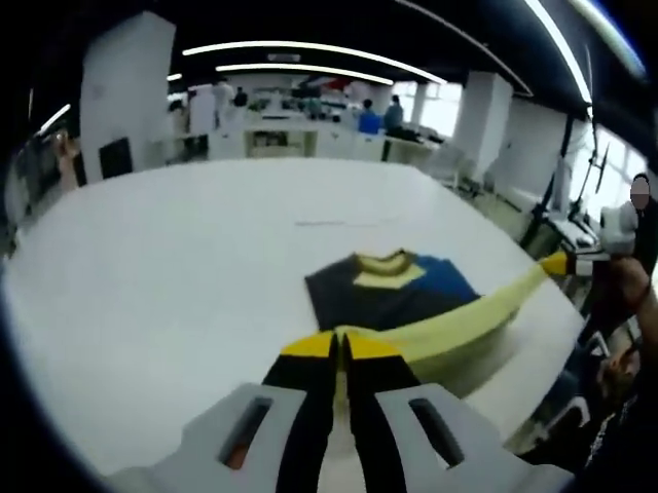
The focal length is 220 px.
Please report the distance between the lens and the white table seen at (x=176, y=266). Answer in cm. 33.9 cm
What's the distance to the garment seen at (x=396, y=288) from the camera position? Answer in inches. 14.7 in
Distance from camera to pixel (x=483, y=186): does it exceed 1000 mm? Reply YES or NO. YES
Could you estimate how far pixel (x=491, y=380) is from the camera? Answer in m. 0.223 m
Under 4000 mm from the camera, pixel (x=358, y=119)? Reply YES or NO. YES
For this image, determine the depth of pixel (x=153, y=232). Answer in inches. 16.0 in
